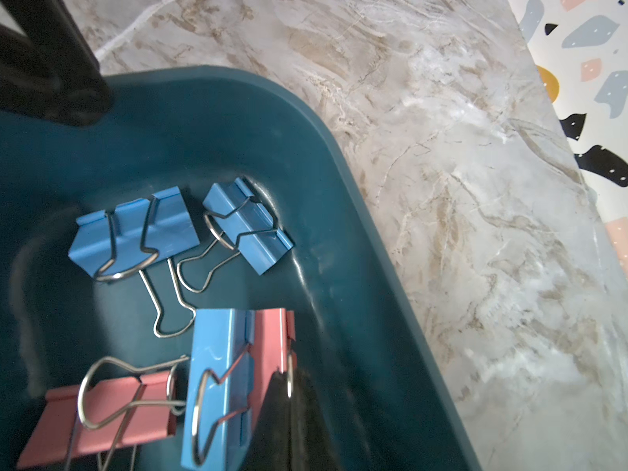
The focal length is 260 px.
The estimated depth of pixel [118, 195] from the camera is five inches.
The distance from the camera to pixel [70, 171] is four inches.
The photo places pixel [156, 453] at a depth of five inches.
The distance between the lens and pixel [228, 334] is four inches.
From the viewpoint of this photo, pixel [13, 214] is four inches away.
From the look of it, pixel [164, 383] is four inches from the camera.
